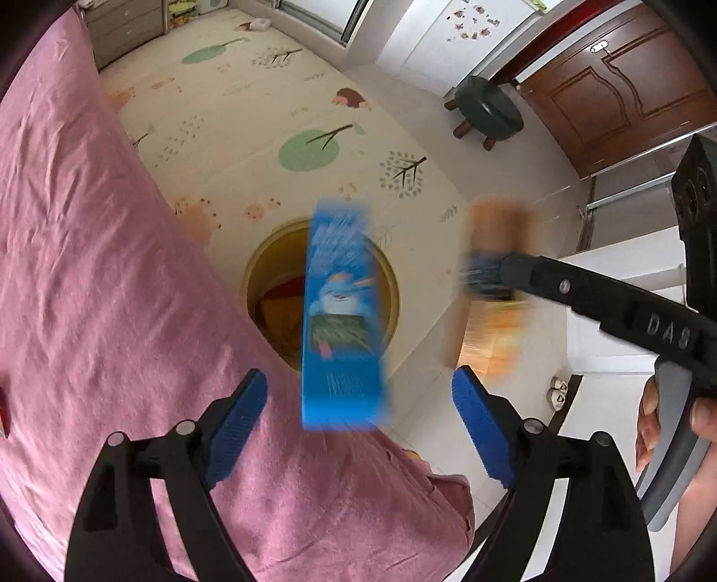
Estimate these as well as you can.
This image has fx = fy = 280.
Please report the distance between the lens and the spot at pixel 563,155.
Approximately 150.7 centimeters.
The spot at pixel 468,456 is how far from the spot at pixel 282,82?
~158.2 centimeters
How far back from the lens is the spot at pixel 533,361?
The spot at pixel 533,361 sits about 103.4 centimeters away.
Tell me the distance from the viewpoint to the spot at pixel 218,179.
Roughly 66.6 centimeters from the viewpoint.
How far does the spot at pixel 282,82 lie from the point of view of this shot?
The camera is 77.1 centimeters from the spot at pixel 282,82.
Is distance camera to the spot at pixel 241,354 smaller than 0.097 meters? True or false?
False
